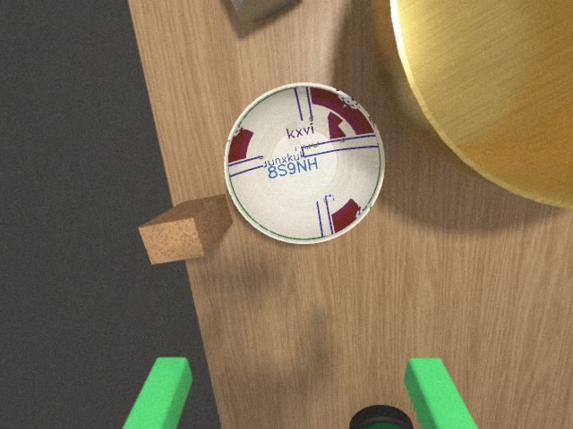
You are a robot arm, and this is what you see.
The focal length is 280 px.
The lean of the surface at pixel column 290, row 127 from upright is 47°.
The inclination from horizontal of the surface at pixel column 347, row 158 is 46°.
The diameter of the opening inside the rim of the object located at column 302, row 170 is 138 millimeters.
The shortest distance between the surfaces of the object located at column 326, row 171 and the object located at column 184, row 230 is 26 millimeters.
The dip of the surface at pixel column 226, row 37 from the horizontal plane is 0°.
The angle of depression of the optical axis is 72°.
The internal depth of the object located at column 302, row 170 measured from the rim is 54 millimeters.
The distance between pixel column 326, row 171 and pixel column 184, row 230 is 155 millimeters.
